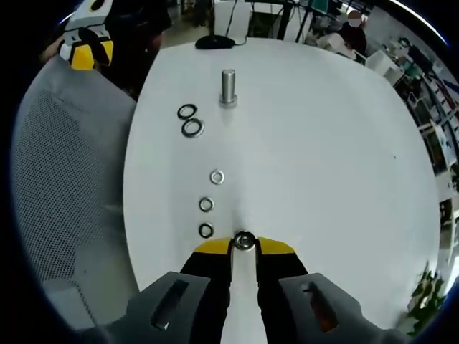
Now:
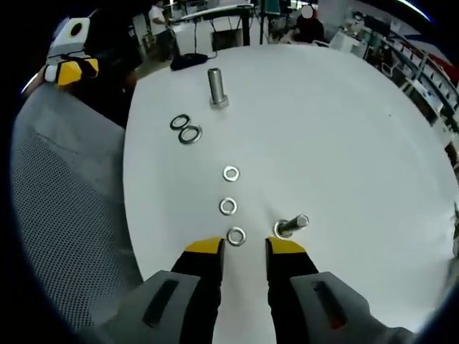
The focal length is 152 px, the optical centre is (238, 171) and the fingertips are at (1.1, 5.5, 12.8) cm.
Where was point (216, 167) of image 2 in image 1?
[206, 167]
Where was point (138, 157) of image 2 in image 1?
[143, 136]
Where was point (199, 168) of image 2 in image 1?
[192, 164]
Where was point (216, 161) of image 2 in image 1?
[208, 162]
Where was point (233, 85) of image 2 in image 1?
[248, 82]
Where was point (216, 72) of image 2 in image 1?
[231, 74]
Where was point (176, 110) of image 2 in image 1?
[187, 97]
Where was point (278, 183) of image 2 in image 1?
[255, 197]
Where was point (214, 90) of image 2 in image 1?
[226, 90]
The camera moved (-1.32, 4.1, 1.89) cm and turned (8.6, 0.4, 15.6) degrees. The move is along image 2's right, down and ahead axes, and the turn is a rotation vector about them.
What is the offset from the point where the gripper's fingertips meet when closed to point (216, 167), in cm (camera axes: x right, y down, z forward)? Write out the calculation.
Match in image 1: (206, 167)
Lens distortion: small
Without the rotation = (206, 167) rotated by (-8.6, -0.4, -15.6) degrees = (208, 199)
Disparity in y = 199 − 167 = 32 px
Pixels from centre = 199 − 171 = 28 px
Depth = (focal length × move down − pixels from centre × move ahead) ÷ disparity = (152 × 4.1 − 28 × 1.89) ÷ 32 = (623.2 − 52.92) ÷ 32 = 570.28 ÷ 32 = 17.8 cm
Right of the camera = (x − centre x) × depth ÷ focal length = (216 − 238) × 17.8 ÷ 152 = -2.6 cm
Down from the camera = (y − centre y) × depth ÷ focal length = (167 − 171) × 17.8 ÷ 152 = -0.5 cm
Offset = (right, down, depth) − fingertips = (-2.6, -0.5, 17.8) − (1.1, 5.5, 12.8) = (-3.7, -6.0, 5.0) cm
Is that point where the fingertips would close? no
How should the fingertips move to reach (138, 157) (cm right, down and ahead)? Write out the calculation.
Match in image 1: (143, 136)
Lens distortion: large, but it has little effect on this depth
Without the rotation = (143, 136) rotated by (-8.6, -0.4, -15.6) degrees = (140, 186)
Disparity in y = 186 − 157 = 29 px
Pixels from centre = 186 − 171 = 15 px
Depth = (focal length × move down − pixels from centre × move ahead) ÷ disparity = (152 × 4.1 − 15 × 1.89) ÷ 29 = (623.2 − 28.35) ÷ 29 = 594.85 ÷ 29 = 20.5 cm
Right of the camera ≈ -16.0 cm
Down from the camera ≈ -2.3 cm
Offset = (right, down, depth) − fingertips = (-16.0, -2.3, 20.5) − (1.1, 5.5, 12.8) = (-17.1, -7.8, 7.7) cm
Is that point where the fingertips would close? no
